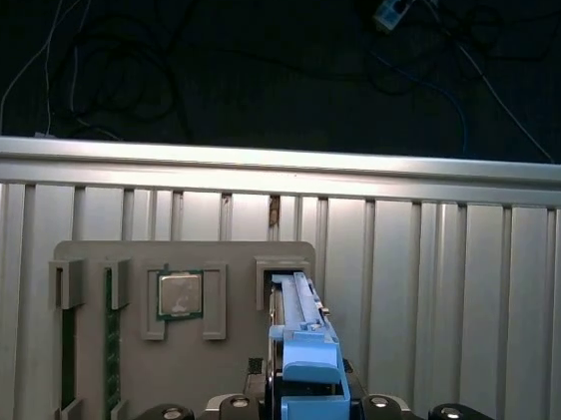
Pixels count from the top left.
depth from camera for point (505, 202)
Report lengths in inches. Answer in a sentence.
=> From the lens, point (505, 202) is about 13.2 inches away.
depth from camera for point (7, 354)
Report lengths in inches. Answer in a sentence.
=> From the lens, point (7, 354) is about 12.3 inches away.
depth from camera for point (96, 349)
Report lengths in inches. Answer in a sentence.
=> From the lens, point (96, 349) is about 12.1 inches away.
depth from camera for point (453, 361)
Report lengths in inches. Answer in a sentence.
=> From the lens, point (453, 361) is about 13.0 inches away.
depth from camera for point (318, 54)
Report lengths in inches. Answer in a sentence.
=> From the lens, point (318, 54) is about 46.9 inches away.
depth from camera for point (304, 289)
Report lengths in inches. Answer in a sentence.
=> From the lens, point (304, 289) is about 7.9 inches away.
